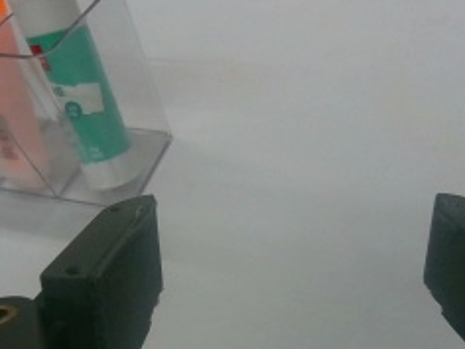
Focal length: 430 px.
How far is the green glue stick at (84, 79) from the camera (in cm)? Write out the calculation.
Real span ≈ 2.3 cm
Endpoints: (53, 93), (104, 71)
Span in pixels = √((104 − 53)² + (93 − 71)²) = 56 px
Depth = focal length × real span ÷ span in pixels = 430 × 2.3 ÷ 56 = 17.7 cm
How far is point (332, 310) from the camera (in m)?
0.174
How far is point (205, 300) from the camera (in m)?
0.182
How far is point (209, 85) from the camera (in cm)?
27.3
